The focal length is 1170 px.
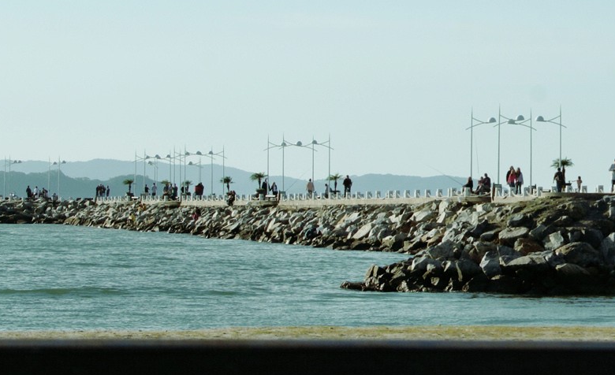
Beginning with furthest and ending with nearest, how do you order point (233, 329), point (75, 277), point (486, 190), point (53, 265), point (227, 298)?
point (486, 190) → point (53, 265) → point (75, 277) → point (227, 298) → point (233, 329)

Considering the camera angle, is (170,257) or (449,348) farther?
(170,257)

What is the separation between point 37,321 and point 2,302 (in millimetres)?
6040

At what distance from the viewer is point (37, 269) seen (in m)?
48.8

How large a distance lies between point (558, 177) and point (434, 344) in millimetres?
52172

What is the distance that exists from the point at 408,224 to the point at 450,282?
25.0 m

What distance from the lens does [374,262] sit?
5178 cm

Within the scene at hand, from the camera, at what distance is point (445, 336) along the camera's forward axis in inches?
662

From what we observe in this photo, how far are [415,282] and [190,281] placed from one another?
8.65 meters

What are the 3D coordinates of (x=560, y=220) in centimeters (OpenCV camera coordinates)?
(931, 120, 4254)

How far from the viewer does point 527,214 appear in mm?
44495

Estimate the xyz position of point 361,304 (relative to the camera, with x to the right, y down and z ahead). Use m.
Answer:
(1.48, 3.20, 31.87)

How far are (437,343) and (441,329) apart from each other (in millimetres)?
15992

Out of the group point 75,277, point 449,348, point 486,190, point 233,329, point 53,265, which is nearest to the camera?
point 449,348

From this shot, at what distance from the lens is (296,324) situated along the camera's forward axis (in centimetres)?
2643

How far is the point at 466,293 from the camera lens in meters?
35.8

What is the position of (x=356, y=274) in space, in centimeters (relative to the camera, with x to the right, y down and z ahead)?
(189, 334, 4463)

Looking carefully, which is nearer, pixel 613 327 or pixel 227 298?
pixel 613 327

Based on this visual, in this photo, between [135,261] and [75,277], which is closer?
[75,277]

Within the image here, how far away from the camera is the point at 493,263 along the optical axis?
37.6 m

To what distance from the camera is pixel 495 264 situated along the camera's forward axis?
1481 inches

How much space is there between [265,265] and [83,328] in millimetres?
25397

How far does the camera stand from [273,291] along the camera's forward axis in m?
37.2
